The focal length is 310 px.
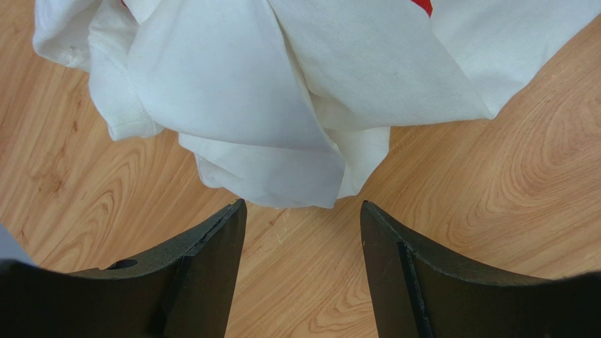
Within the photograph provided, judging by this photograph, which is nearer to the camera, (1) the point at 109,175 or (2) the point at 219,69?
(2) the point at 219,69

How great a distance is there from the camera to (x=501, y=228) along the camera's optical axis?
0.182 metres

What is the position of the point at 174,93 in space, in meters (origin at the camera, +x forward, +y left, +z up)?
(0.142, 0.061, 0.037)

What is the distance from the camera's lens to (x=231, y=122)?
13.7cm

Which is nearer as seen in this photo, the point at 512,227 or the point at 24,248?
the point at 512,227

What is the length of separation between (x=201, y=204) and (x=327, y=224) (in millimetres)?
105

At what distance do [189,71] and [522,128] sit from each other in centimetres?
17.7

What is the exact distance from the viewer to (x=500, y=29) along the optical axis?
0.150m

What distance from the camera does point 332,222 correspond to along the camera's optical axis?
21.5 cm

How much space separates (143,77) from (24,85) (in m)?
0.230

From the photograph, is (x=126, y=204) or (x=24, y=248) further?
(x=24, y=248)

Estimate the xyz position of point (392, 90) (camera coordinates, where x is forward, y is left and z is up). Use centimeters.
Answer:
(13.1, -3.8, 3.5)

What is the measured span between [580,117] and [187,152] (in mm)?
252

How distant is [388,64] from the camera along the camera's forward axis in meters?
0.124

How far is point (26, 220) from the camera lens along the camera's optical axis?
32.4 centimetres

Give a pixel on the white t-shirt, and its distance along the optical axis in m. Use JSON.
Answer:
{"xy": [282, 91], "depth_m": 0.126}

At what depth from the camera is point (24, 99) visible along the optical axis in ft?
0.939

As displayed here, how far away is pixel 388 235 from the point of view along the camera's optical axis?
10.0 centimetres
